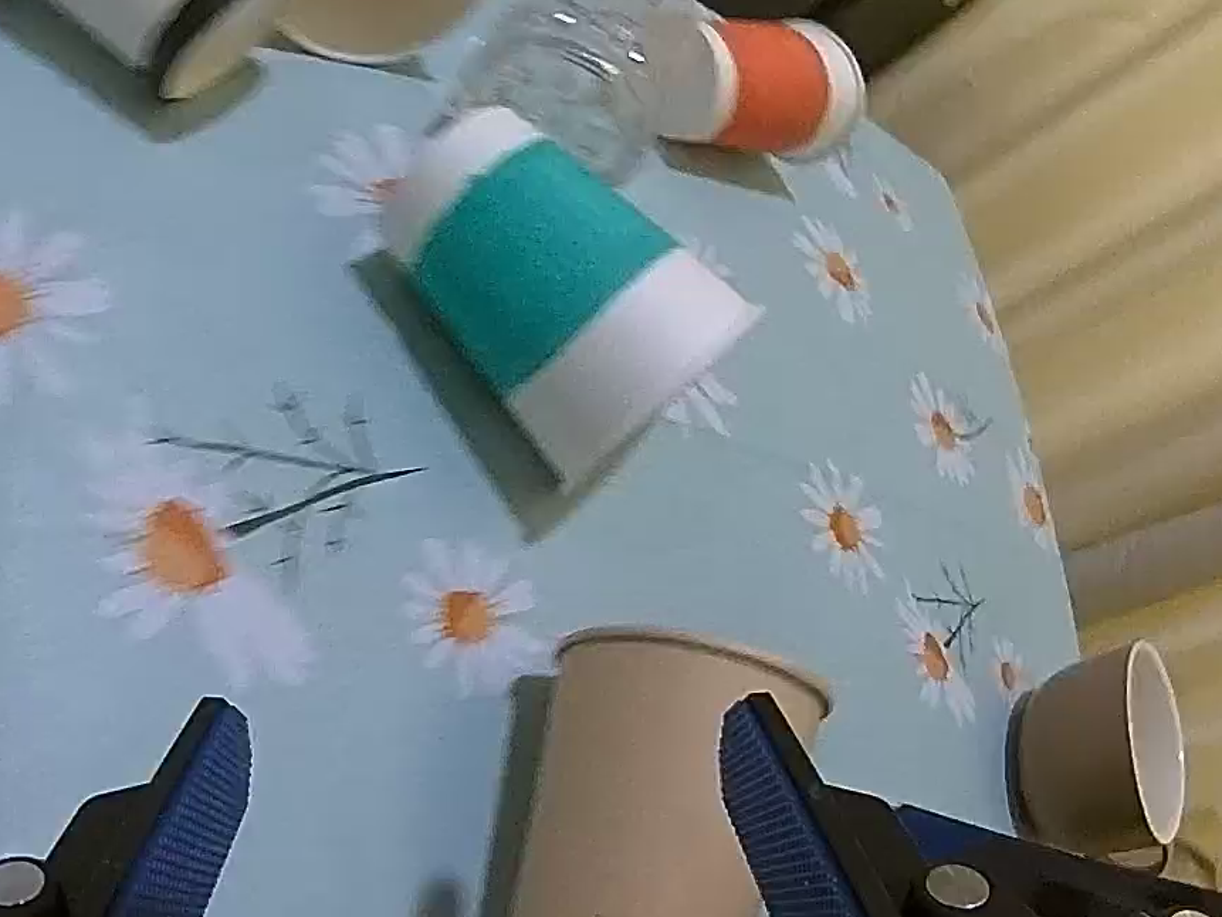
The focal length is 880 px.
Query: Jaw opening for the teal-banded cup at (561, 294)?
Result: Approximately 0.060 m.
